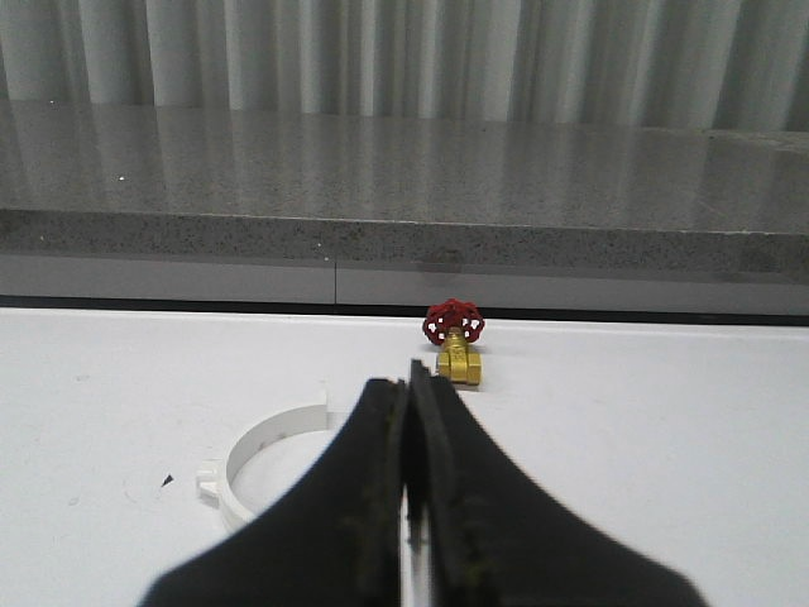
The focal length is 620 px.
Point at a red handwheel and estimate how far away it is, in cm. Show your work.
Position in the image: (462, 315)
Edge pixels: (423, 323), (482, 318)
Span in the image = √((482 − 423)² + (323 − 318)²) = 59 px
Actual span ≈ 5.0 cm
Distance = focal length × actual span / span in the image = 620 × 5.0 / 59 = 52.5 cm
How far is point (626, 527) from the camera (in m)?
0.356
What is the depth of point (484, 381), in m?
0.496
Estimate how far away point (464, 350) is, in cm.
49.1
